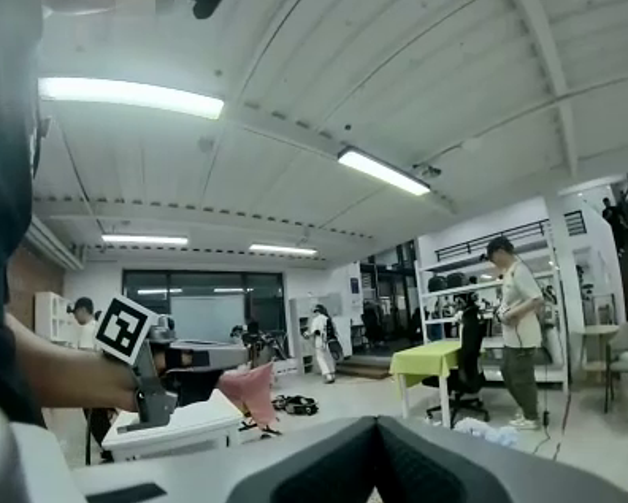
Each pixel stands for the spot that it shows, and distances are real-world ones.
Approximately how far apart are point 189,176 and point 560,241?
4.55 m

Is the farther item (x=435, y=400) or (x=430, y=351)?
(x=435, y=400)

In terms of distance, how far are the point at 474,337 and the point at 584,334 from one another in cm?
141.8

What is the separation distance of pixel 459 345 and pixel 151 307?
5.53 metres

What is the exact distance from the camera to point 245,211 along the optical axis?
3.66 meters

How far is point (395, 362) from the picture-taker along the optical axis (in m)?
2.12

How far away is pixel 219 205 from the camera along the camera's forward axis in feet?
11.21

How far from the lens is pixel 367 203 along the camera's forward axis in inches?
141.61

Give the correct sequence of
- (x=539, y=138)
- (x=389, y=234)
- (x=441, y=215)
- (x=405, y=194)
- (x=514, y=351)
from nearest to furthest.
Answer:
(x=514, y=351)
(x=539, y=138)
(x=405, y=194)
(x=441, y=215)
(x=389, y=234)

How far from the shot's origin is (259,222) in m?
3.96

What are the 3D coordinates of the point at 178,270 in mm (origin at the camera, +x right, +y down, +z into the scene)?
(-2976, 324, 5180)

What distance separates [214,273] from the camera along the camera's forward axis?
5.53m

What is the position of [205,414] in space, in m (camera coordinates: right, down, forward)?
(-0.558, 0.734, 0.973)

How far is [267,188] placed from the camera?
10.202 feet

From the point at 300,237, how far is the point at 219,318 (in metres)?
2.68

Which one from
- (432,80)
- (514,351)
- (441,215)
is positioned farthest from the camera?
(441,215)

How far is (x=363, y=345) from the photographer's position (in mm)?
4989

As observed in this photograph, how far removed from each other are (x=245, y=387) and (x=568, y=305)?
3.70 metres

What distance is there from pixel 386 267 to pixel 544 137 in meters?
3.89

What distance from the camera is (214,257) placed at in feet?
17.41

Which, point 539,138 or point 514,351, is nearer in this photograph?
point 514,351

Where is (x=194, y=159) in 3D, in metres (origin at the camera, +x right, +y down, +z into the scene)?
(-1.240, -0.956, 2.461)

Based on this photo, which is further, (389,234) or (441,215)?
(389,234)
